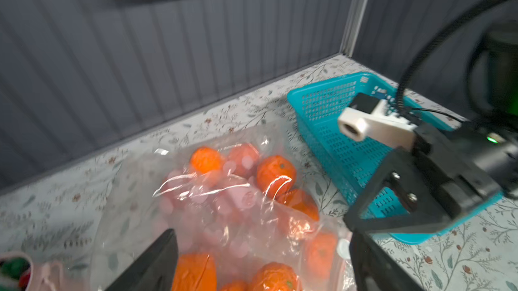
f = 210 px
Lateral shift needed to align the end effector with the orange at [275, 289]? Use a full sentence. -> The arm's lateral step to align the jaws with the orange at [275, 289] is 0.6 inches to the right.
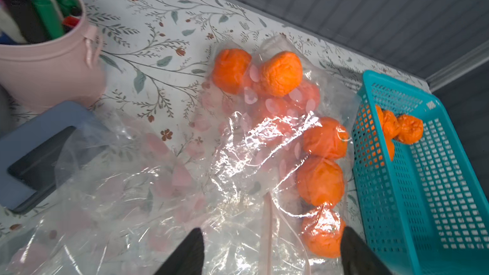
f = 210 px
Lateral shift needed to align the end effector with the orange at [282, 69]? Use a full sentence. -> The arm's lateral step to align the jaws with the orange at [282, 69] is 0.6 inches to the right.
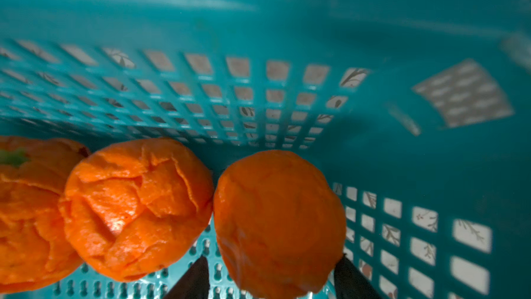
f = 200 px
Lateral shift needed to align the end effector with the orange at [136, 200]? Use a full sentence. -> The arm's lateral step to align the jaws with the orange at [136, 200] is 2.5 inches to the left.
